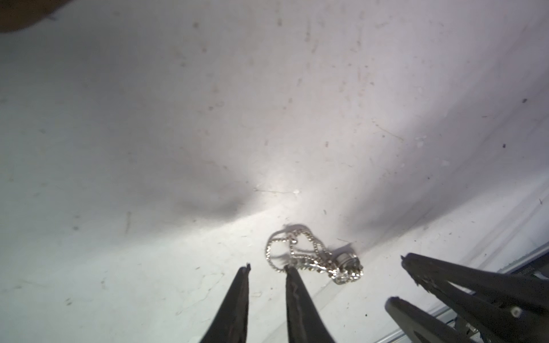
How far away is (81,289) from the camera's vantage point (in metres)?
0.107

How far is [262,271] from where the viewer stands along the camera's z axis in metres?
0.139

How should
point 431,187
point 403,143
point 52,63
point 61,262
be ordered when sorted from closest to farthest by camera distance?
point 52,63, point 61,262, point 403,143, point 431,187

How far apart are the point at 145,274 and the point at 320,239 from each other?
11.6 centimetres

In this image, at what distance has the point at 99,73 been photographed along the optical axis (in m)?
0.080

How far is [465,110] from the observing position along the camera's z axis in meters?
0.139

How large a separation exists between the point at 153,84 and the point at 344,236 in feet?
0.500

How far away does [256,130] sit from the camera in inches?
4.09

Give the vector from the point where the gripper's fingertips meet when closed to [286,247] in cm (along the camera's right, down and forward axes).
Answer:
(1.2, 0.2, 4.2)

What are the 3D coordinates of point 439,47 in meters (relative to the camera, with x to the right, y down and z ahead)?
(0.103, -0.069, 0.117)

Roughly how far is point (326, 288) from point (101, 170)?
175 millimetres

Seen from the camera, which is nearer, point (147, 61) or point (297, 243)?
point (147, 61)

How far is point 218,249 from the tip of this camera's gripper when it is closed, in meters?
0.043

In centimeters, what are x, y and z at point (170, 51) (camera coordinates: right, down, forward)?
(-4.3, -4.8, 8.3)

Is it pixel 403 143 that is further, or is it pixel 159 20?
pixel 403 143

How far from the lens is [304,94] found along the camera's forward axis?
10.5 centimetres

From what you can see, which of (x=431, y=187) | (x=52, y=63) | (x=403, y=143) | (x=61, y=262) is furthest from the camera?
(x=431, y=187)

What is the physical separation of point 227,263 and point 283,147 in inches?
3.18

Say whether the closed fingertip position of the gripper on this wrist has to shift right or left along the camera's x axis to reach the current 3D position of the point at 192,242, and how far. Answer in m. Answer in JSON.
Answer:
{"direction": "left", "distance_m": 0.047}

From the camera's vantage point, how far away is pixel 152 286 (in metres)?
0.119

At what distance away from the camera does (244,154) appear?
107mm

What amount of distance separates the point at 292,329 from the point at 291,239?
6.6 centimetres

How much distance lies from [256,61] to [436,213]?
19.1cm

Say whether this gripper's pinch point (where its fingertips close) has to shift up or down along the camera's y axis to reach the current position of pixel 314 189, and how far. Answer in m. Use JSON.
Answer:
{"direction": "up", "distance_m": 0.038}

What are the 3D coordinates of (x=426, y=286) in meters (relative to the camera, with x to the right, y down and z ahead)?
(0.105, 0.074, 0.129)

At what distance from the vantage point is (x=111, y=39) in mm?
77

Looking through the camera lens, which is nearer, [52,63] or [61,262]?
[52,63]
